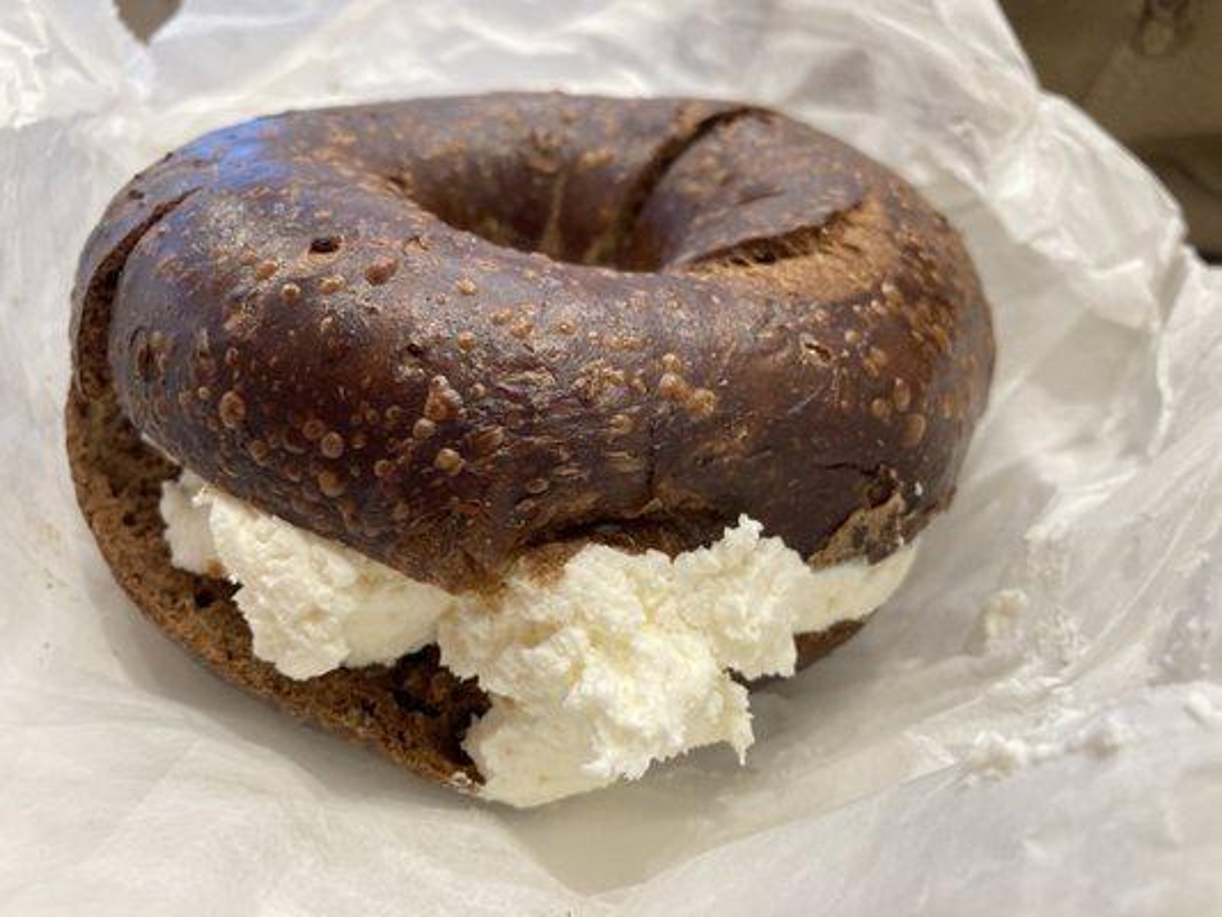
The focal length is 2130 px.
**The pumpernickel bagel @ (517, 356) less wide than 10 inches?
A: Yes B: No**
A

